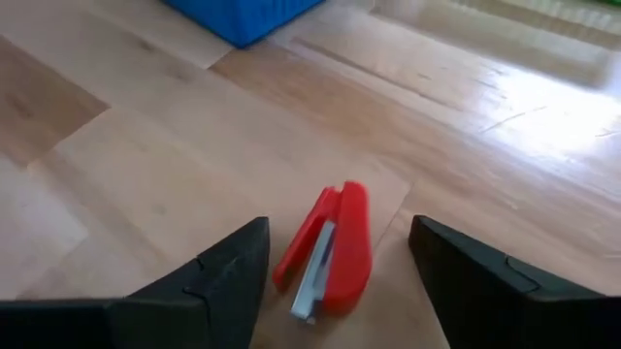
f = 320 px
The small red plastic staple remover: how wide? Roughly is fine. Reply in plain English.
Width-wise, the small red plastic staple remover comes in at 1 inch.
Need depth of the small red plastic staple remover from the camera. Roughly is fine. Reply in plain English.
Measured from the camera, the small red plastic staple remover is 4 inches away.
